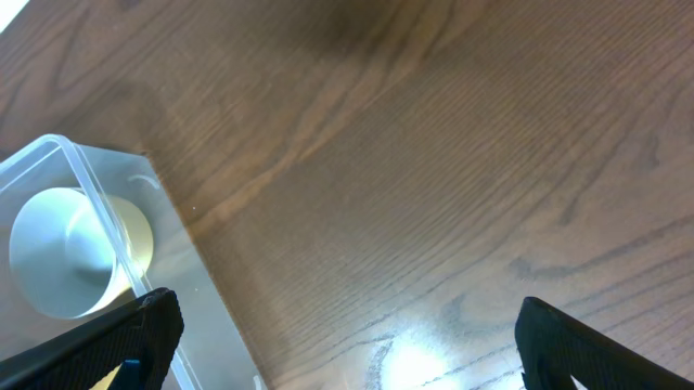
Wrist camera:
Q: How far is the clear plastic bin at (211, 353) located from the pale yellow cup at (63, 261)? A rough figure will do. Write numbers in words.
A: one hundred eighty-one millimetres
